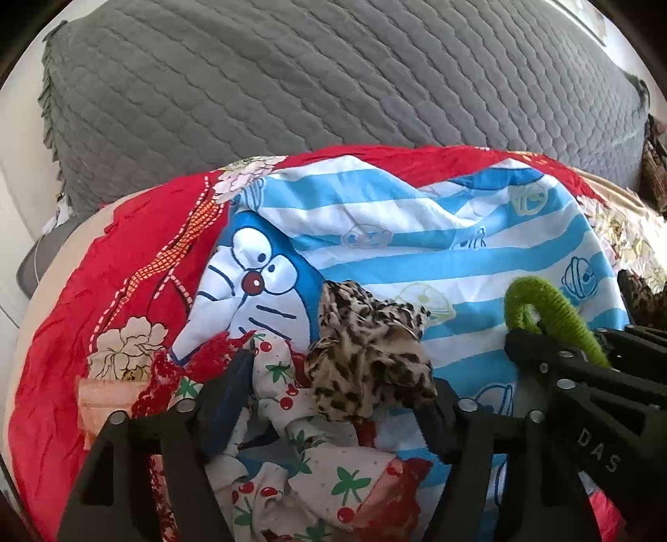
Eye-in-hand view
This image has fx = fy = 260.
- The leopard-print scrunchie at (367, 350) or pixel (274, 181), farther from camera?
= pixel (274, 181)
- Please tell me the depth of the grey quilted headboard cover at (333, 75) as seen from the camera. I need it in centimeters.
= 32
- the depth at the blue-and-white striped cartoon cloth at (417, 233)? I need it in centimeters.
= 17
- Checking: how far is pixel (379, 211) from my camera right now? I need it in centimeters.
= 16
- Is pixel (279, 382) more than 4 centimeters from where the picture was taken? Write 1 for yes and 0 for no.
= 1
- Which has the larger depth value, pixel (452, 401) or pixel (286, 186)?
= pixel (286, 186)
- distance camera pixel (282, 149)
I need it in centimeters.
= 40
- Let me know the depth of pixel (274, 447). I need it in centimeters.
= 10
